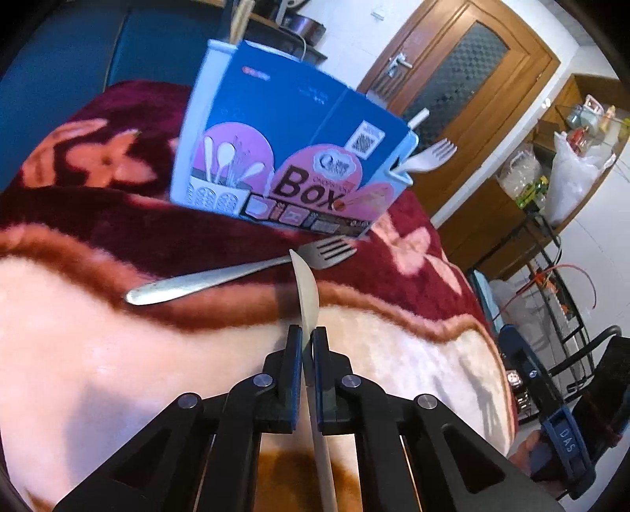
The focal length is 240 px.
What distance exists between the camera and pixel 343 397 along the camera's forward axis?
0.074 metres

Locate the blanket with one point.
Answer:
[98,354]

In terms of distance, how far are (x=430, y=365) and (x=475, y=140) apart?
1494 millimetres

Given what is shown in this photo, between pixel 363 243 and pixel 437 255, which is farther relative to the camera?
pixel 437 255

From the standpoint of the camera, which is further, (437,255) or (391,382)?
(437,255)

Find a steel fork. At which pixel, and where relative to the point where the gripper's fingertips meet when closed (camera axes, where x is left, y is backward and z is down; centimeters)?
(236,273), offset (4.3, -0.7, -3.2)

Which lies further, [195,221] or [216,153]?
[195,221]

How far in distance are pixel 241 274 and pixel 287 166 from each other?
7.2cm

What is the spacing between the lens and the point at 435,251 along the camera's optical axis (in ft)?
1.168

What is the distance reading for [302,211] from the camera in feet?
0.590

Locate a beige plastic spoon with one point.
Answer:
(306, 291)

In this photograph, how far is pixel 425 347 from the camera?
0.184m

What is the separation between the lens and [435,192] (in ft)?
4.389

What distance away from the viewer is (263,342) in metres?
0.122

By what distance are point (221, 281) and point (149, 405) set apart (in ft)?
0.257

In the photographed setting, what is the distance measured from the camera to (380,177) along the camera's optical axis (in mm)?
169

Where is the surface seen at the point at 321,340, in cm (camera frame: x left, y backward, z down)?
(-0.5, -10.8, 3.2)

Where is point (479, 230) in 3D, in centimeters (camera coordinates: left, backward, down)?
(-85.6, -99.4, -19.5)

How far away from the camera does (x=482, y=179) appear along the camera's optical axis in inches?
43.83

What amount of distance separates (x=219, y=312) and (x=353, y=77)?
150.6 cm
